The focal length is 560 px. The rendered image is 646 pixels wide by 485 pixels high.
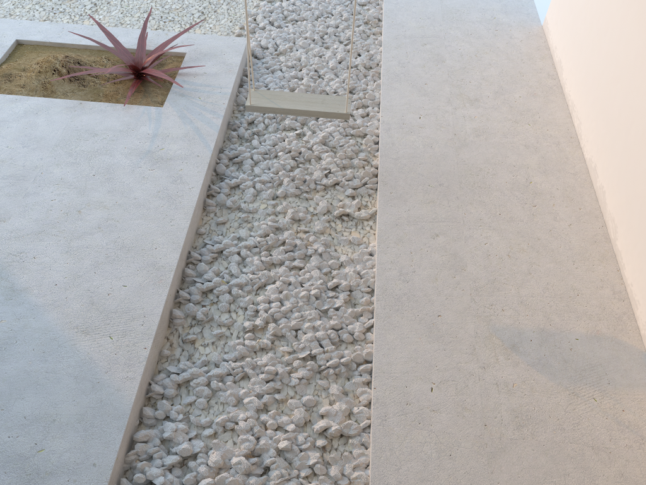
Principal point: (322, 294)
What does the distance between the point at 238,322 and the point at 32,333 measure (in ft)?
2.50

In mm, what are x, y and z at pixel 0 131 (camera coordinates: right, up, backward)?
(-1610, 820, -2785)

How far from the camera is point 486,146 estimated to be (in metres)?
2.96

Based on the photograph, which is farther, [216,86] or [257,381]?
[216,86]

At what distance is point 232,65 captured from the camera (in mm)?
3222

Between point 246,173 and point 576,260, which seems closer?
point 576,260

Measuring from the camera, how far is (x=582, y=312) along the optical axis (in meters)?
2.31

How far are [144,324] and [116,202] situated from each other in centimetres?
70

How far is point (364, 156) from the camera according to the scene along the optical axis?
2.91 metres

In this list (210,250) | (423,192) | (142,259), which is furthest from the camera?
(423,192)

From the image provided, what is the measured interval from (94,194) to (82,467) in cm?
128

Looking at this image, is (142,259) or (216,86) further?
(216,86)

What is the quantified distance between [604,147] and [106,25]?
3.13 m

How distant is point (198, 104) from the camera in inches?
118

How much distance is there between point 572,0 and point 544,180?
1.30 m

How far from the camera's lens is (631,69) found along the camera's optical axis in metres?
2.52

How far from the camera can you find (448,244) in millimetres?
2518

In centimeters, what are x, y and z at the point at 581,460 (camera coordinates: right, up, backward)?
(89, -57, -192)

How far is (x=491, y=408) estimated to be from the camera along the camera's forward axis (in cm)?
203

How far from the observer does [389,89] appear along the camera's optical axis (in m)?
3.24

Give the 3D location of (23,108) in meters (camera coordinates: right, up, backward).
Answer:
(-1.56, 0.97, -2.90)

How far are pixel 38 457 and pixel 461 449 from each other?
140cm

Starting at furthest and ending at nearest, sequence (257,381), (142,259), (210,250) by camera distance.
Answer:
(210,250) → (142,259) → (257,381)
